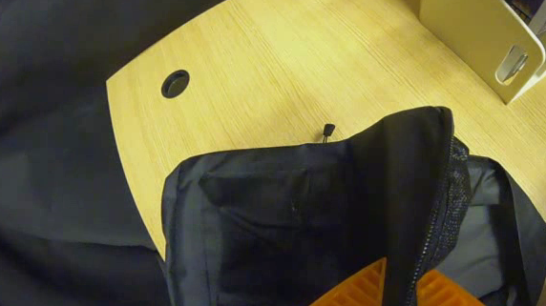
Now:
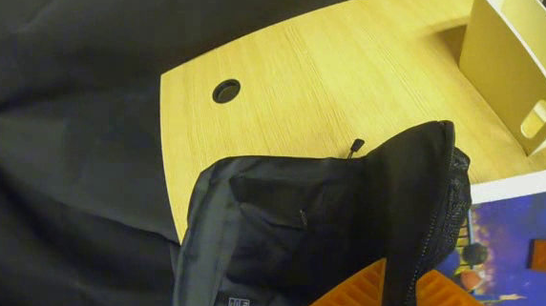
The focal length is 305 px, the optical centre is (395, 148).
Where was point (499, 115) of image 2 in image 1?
[470, 65]
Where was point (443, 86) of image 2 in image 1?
[406, 42]
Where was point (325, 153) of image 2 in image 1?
[293, 132]
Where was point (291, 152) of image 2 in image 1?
[257, 136]
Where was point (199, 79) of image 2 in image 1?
[145, 77]
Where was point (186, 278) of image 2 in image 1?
[181, 297]
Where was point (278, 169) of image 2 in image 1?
[246, 158]
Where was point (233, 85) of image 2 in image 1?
[181, 76]
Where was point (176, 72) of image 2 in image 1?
[120, 74]
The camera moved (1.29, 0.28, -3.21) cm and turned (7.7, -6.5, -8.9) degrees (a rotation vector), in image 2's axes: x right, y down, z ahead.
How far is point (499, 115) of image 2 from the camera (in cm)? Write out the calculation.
Match in image 1: (470, 65)
Lens distortion: too large to triangulate
Depth: about 46.9 cm
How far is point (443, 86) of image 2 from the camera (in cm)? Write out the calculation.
Match in image 1: (406, 42)
Lens distortion: too large to triangulate
Depth: about 49.8 cm
